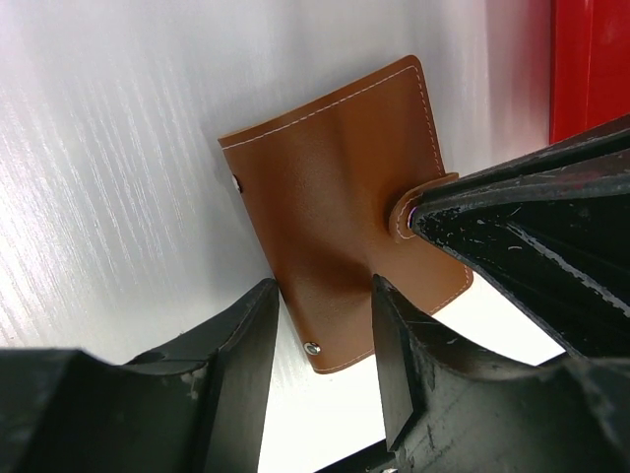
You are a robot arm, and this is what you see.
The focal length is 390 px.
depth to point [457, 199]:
0.123 m
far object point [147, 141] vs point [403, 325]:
point [147, 141]
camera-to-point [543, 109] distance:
0.178 m
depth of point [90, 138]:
0.114 m
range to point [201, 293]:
0.141 m
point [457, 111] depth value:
0.161 m
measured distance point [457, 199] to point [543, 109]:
0.095 m
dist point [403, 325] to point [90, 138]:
0.105 m
